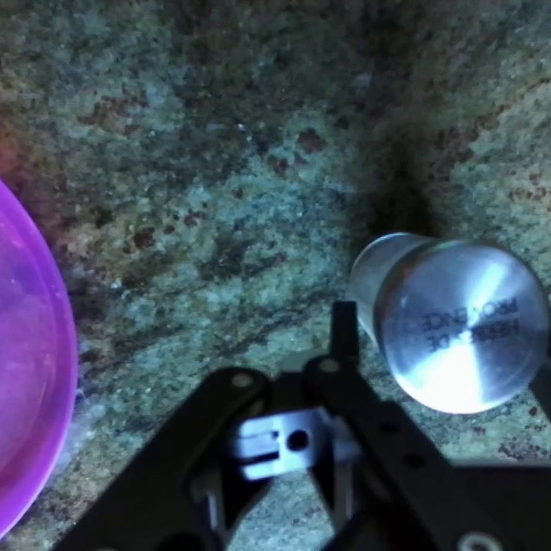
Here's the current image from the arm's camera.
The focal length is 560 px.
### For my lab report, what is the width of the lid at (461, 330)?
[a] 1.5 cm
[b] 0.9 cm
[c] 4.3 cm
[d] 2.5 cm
[c]

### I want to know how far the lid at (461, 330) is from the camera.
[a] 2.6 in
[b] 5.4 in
[b]

